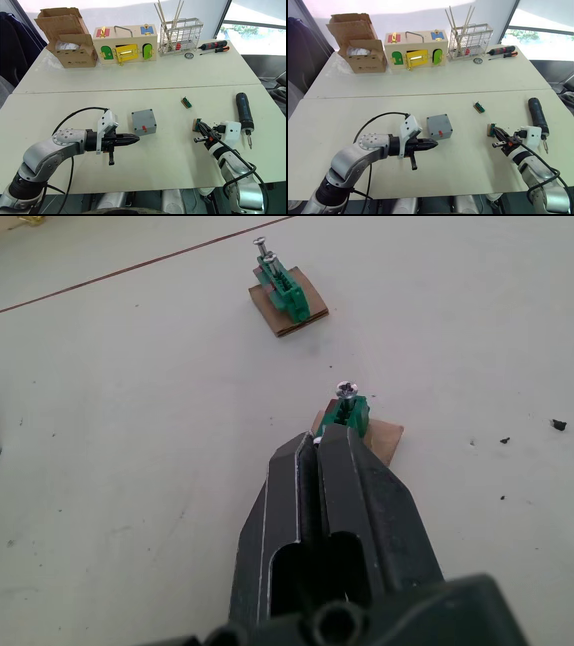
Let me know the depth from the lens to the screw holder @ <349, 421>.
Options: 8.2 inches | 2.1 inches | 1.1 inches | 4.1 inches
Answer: 4.1 inches
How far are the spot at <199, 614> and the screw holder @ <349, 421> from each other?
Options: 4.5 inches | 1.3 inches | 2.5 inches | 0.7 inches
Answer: 2.5 inches
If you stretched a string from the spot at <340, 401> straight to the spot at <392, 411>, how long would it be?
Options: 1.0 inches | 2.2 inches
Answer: 1.0 inches
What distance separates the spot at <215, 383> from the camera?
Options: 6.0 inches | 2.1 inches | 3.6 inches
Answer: 6.0 inches
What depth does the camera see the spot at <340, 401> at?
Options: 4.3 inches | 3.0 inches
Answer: 4.3 inches
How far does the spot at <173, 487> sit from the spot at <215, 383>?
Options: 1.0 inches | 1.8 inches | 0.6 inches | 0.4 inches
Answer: 1.8 inches
